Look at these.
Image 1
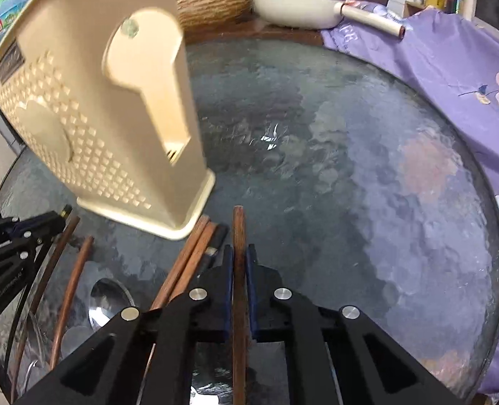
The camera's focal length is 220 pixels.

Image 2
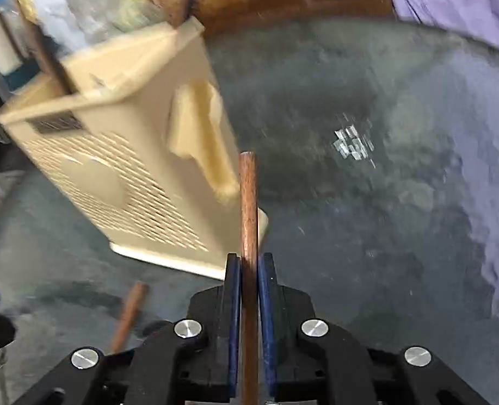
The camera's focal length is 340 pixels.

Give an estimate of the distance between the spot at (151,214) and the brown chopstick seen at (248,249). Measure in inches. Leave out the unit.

2.8

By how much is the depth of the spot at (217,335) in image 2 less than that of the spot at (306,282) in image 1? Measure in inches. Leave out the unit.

1.6

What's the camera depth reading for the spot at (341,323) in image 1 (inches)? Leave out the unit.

2.5

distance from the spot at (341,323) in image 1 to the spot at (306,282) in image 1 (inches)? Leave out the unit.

2.5

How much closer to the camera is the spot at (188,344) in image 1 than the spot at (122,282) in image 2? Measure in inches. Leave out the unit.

8.0

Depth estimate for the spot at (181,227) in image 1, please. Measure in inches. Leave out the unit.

5.7

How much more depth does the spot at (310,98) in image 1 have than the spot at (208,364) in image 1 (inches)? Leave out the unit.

5.6

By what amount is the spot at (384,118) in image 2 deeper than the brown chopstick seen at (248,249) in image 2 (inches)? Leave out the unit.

6.7

